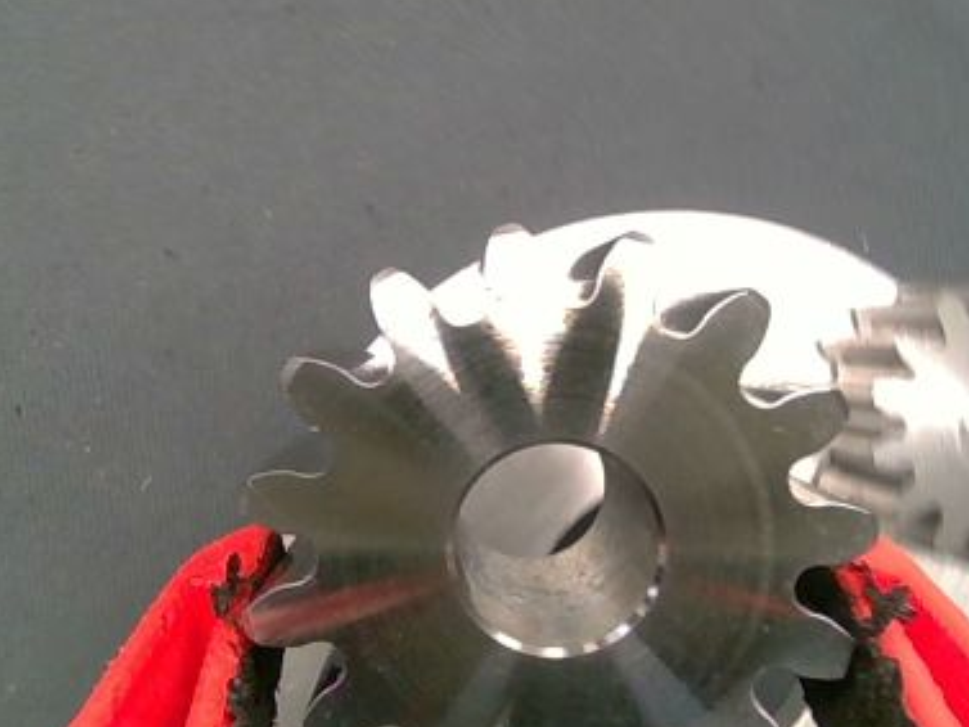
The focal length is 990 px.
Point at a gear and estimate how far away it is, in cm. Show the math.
Location: (579, 648)
Edge pixels: (316, 475), (807, 609)
Apparent size = sqrt((807 - 316)**2 + (609 - 475)**2) = 509 px
Physical size ~ 3.9 cm
Distance = focal length * physical size / apparent size = 990 * 3.9 / 509 = 7.6 cm
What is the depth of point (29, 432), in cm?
16.0
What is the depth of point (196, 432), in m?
0.162
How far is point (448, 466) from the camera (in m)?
0.074
